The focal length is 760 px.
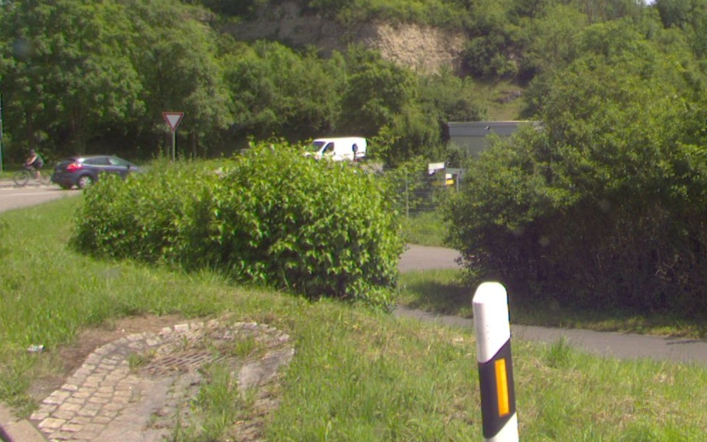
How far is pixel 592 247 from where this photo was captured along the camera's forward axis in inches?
525

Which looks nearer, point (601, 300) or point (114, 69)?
point (601, 300)

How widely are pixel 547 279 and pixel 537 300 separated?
51.9 inches

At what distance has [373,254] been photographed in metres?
8.39

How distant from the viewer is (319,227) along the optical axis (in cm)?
814

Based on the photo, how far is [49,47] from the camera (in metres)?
50.6

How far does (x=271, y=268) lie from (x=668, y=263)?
723 cm

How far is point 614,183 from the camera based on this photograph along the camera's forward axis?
1223cm

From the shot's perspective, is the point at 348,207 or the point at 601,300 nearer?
the point at 348,207

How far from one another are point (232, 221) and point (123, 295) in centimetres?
203

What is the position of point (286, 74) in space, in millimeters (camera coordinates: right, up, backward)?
(-6534, 14339, -78625)

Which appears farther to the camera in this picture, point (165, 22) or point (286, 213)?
point (165, 22)

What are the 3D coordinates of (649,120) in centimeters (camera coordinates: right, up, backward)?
(525, 170, -1273)

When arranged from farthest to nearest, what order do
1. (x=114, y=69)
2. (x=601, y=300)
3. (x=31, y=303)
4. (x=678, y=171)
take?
(x=114, y=69) → (x=601, y=300) → (x=678, y=171) → (x=31, y=303)

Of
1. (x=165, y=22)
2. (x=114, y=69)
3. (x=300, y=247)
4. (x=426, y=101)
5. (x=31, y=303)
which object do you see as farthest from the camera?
(x=426, y=101)

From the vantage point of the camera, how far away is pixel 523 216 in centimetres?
1458

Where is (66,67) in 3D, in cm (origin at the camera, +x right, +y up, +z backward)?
(-1785, 952, -5177)

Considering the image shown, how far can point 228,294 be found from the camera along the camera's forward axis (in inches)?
294

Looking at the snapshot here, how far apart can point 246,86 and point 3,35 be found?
1058 inches

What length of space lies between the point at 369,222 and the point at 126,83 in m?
47.4

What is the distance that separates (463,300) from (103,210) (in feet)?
22.3

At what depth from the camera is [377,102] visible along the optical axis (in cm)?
6591

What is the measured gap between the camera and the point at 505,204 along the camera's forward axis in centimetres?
1461
